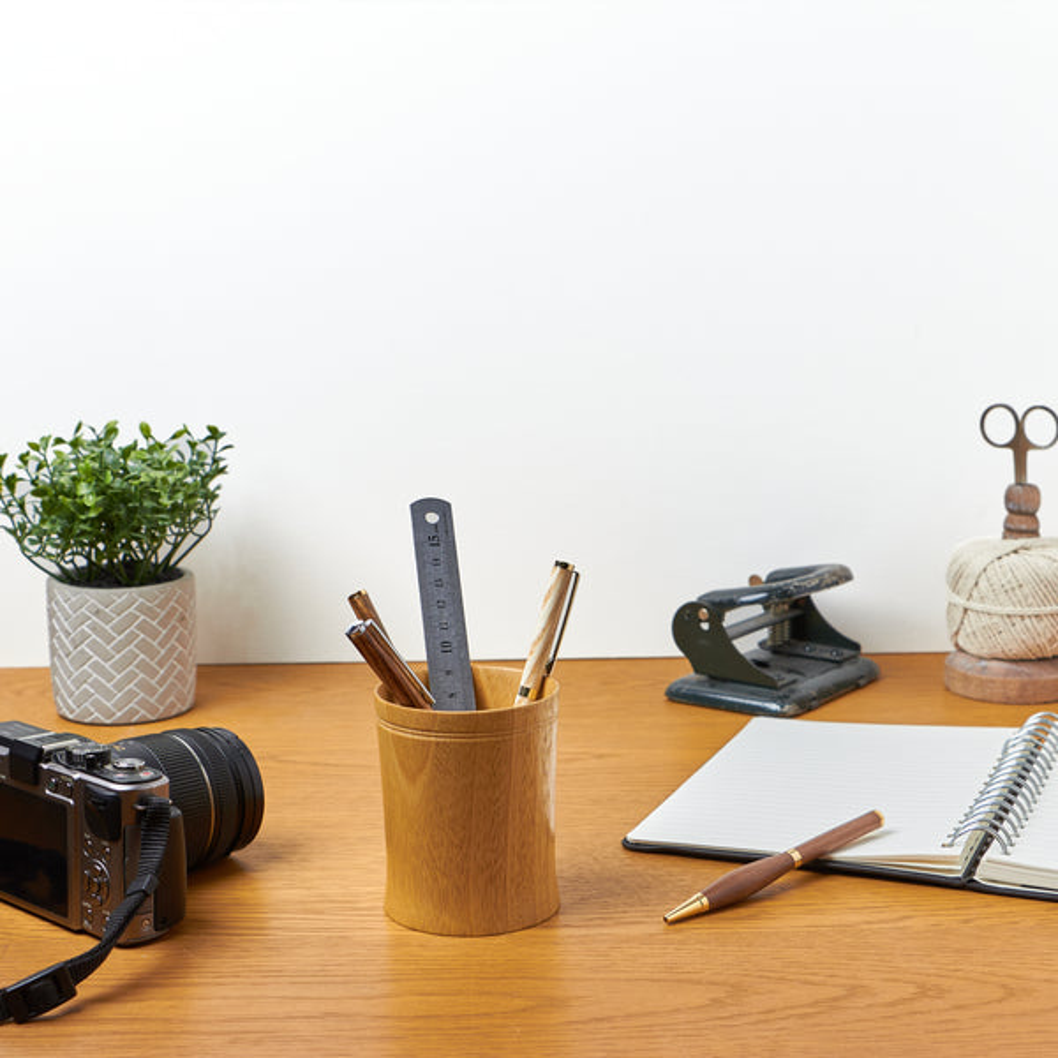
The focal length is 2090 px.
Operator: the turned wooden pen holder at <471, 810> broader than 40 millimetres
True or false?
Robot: True.
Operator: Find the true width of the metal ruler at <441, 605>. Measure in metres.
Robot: Roughly 0.017 metres.
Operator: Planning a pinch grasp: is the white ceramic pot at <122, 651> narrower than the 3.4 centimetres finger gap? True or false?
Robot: False.
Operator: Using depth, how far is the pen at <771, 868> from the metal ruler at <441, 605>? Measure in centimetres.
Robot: Roughly 18.6 centimetres.
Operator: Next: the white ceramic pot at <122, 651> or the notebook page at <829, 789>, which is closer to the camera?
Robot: The notebook page.
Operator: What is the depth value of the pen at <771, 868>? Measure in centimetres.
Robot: Roughly 92.0 centimetres.
